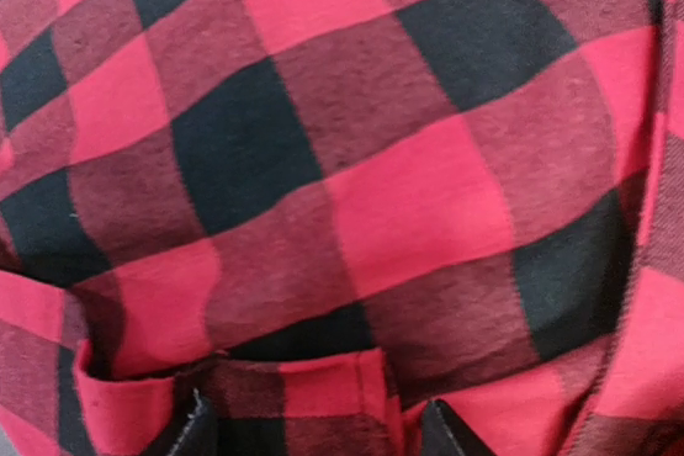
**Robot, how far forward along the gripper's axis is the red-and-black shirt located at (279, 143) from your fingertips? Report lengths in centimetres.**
About 4.7 cm

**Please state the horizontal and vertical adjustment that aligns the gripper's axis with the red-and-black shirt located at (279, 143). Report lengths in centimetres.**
Left: 1.1 cm, up: 5.6 cm

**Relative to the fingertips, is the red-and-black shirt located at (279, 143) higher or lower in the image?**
Higher

